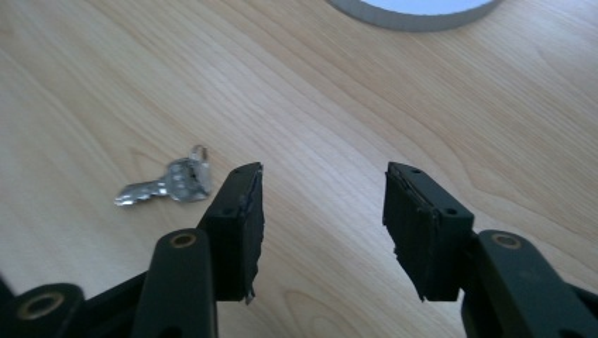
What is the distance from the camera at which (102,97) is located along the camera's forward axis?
0.207 metres

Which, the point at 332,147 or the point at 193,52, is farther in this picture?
the point at 193,52

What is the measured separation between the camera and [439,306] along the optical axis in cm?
16.6

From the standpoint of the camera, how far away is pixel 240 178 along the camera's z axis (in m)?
0.093

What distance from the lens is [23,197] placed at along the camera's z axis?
0.189 meters

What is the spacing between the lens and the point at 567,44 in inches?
8.18

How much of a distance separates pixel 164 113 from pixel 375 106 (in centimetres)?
13.9

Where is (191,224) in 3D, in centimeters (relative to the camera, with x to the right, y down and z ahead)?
(-6.4, 3.3, 18.2)

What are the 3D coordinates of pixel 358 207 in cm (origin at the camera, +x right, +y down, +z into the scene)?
(3.6, 2.3, 18.2)

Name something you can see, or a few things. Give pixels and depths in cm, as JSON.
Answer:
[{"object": "key", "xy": [168, 183], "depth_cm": 18.2}]

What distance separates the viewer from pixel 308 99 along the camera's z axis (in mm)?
202

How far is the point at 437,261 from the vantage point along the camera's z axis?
0.234 feet

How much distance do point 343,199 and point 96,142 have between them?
163 millimetres

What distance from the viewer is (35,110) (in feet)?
0.676

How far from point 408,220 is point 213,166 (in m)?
0.137

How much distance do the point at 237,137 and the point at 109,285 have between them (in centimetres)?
11.3

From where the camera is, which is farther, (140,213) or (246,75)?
(246,75)

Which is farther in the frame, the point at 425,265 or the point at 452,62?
the point at 452,62
